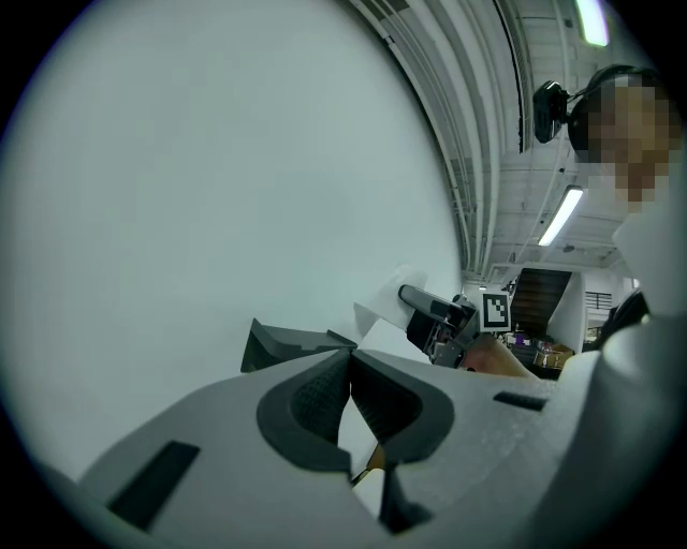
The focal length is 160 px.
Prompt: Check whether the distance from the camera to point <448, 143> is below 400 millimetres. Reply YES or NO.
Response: NO

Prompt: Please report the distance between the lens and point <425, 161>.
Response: 855 millimetres

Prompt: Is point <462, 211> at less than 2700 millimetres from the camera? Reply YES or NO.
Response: YES

